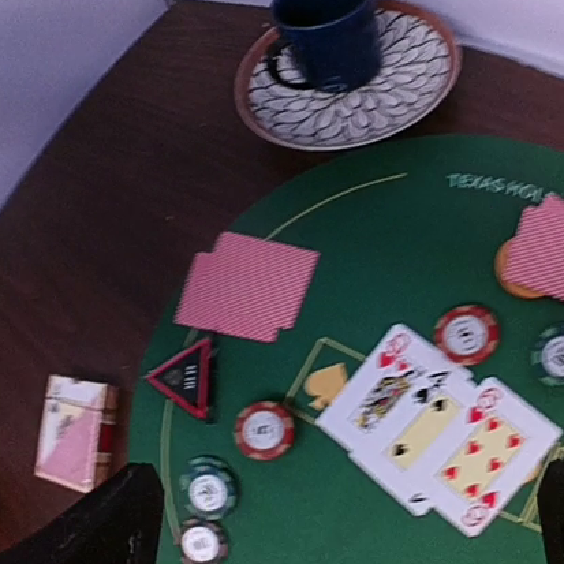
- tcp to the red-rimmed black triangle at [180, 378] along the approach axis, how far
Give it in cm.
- Something like 19.2 cm.
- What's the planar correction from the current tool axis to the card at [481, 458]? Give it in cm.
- To center the card at [481, 458] on the tool axis, the gripper moves 8.5 cm right and 14.1 cm down.
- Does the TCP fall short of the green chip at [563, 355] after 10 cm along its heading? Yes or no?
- Yes.
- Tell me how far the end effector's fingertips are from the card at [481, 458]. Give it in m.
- Around 0.209 m to the card at [481, 458].
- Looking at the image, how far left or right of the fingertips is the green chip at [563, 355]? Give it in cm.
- Roughly 13.9 cm right for the green chip at [563, 355].
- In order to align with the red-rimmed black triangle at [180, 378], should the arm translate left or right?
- Hmm, left.
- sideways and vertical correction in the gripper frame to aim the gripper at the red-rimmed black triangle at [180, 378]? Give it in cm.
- To line the gripper up with the red-rimmed black triangle at [180, 378] in its own frame, it should move 12.3 cm left and 12.9 cm down.
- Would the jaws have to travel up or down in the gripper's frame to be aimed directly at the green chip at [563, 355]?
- To aim directly at the green chip at [563, 355], the end effector must shift, in its own frame, down.
